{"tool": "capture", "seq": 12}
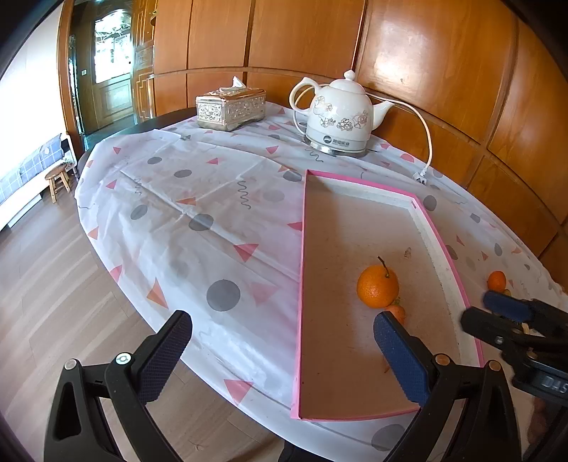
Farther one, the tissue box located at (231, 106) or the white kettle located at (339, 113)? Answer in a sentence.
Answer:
Between the tissue box located at (231, 106) and the white kettle located at (339, 113), the object deeper in the scene is the tissue box.
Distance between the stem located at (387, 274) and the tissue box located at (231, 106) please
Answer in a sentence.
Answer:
Taking depth into account, the stem located at (387, 274) and the tissue box located at (231, 106) are 496 millimetres apart.
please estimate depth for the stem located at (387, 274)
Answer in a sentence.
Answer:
The depth of the stem located at (387, 274) is 175 millimetres.
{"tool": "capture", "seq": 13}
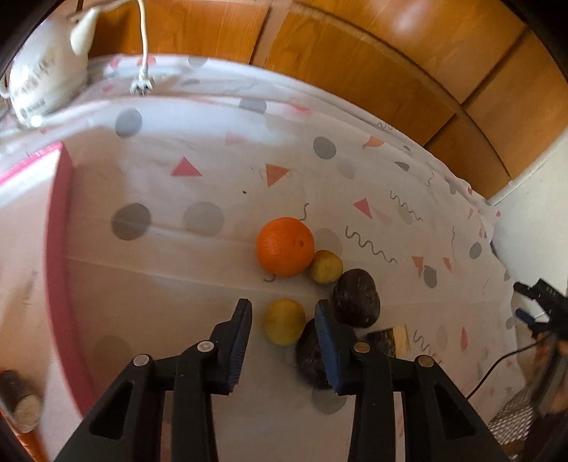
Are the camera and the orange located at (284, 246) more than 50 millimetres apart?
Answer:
yep
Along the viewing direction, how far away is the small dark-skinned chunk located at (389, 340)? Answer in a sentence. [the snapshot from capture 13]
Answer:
Relative to the camera, the small dark-skinned chunk located at (389, 340) sits at a depth of 132 millimetres.
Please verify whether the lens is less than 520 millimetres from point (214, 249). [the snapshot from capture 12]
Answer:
yep
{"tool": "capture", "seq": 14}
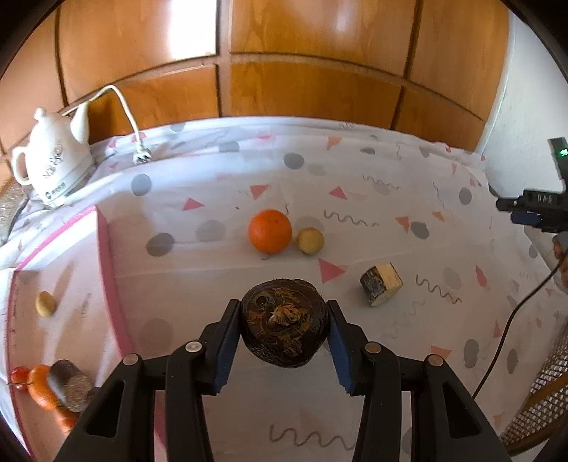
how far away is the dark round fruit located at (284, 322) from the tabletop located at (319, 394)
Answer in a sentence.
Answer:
The Euclidean distance from the tabletop located at (319, 394) to the dark round fruit located at (284, 322) measures 79 millimetres.
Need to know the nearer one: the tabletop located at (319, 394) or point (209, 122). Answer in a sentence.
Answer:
Checking the tabletop located at (319, 394) against point (209, 122), the one with less depth is the tabletop located at (319, 394).
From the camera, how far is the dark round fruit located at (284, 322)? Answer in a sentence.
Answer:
From the lens, the dark round fruit located at (284, 322) is about 93 millimetres away.
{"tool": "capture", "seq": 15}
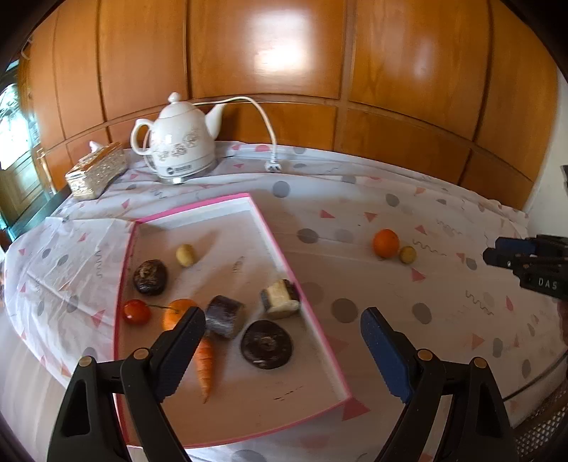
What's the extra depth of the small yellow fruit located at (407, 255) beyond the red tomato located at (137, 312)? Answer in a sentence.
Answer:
The small yellow fruit located at (407, 255) sits deeper in the scene than the red tomato located at (137, 312), by 89 millimetres.
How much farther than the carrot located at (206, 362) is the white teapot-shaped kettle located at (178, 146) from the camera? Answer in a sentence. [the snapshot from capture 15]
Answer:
Relative to the carrot located at (206, 362), the white teapot-shaped kettle located at (178, 146) is further back by 210 millimetres.
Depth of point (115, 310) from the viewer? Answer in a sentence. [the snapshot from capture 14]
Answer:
Point (115, 310) lies at roughly 131 millimetres from the camera.
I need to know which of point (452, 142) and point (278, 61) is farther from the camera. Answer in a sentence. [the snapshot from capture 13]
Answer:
Comparing point (452, 142) with point (278, 61), the object at greater depth is point (452, 142).
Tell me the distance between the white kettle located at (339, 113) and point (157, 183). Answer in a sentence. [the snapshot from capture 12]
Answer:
Between the white kettle located at (339, 113) and point (157, 183), the distance is 363 millimetres.
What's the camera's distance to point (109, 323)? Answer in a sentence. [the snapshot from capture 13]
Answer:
From the look of it, point (109, 323) is 94 millimetres from the camera.
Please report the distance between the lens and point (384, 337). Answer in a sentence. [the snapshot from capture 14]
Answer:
The photo places point (384, 337) at a depth of 154 millimetres.
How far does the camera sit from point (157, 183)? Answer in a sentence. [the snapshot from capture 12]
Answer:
Point (157, 183) lies at roughly 297 millimetres from the camera.
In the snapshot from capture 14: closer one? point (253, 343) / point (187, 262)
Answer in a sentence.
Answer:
When point (253, 343) and point (187, 262) are compared by distance to the camera, the closer is point (253, 343).
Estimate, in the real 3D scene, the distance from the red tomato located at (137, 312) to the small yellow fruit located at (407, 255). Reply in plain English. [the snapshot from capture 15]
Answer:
Straight-line distance, the red tomato located at (137, 312) to the small yellow fruit located at (407, 255): 336 millimetres.
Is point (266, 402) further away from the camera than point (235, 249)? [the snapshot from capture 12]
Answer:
nope
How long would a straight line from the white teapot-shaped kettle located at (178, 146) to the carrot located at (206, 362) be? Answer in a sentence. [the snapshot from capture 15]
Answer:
Measured in 3D, the distance from the white teapot-shaped kettle located at (178, 146) to the carrot located at (206, 362) is 393 millimetres.
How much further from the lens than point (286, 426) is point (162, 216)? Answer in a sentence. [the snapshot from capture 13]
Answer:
The extra depth of point (162, 216) over point (286, 426) is 33 millimetres.
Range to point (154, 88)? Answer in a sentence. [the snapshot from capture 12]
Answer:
Seen from the camera, point (154, 88) lies at a depth of 860 millimetres.
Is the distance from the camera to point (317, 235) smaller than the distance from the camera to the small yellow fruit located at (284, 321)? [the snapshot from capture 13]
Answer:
nope
